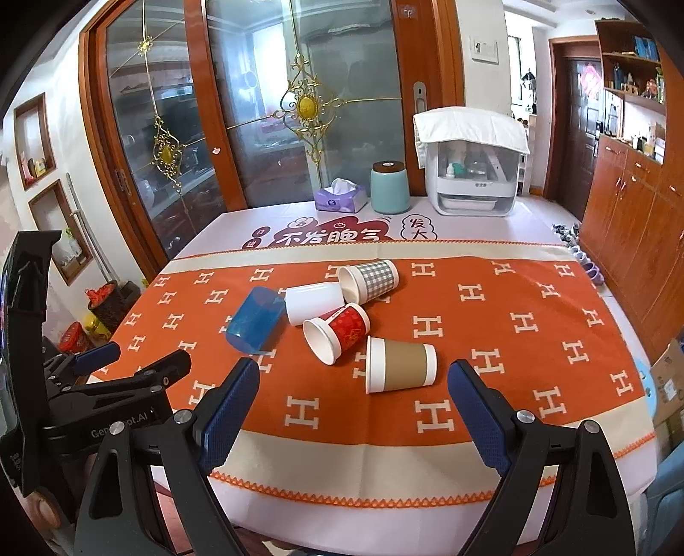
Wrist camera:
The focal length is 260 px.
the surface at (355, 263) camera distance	0.565 m
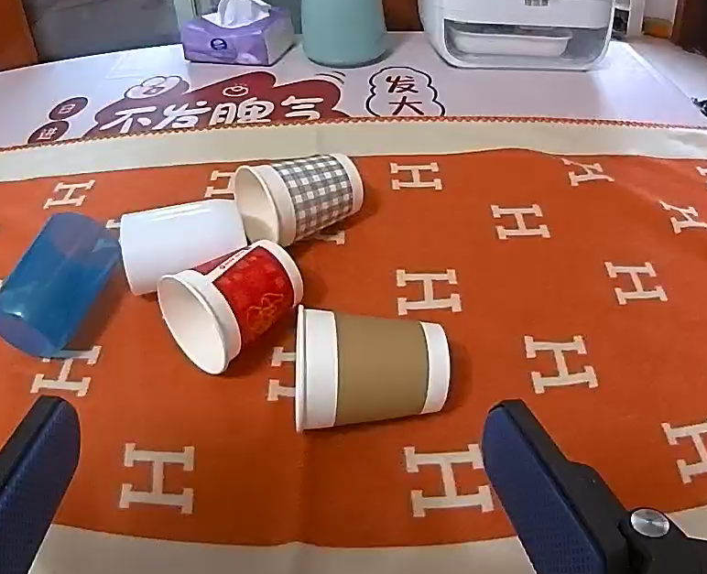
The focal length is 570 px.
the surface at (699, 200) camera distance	0.501 m
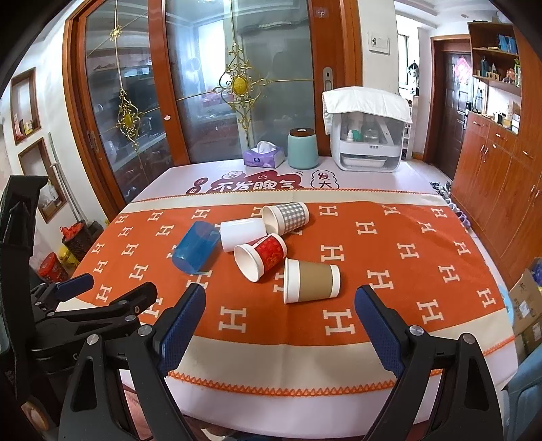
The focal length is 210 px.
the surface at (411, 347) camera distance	0.067 m
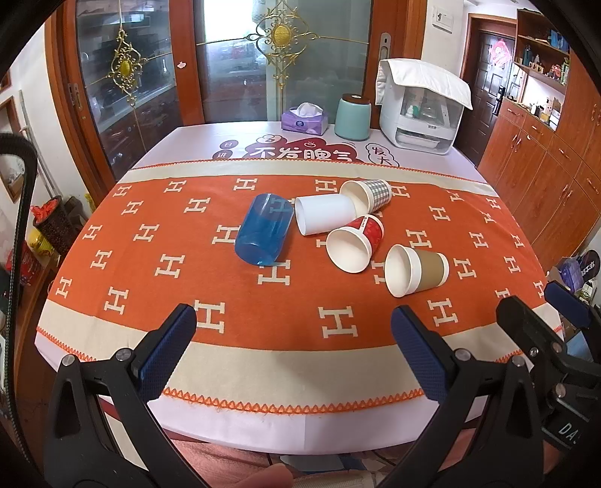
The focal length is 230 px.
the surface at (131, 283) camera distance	0.316 m
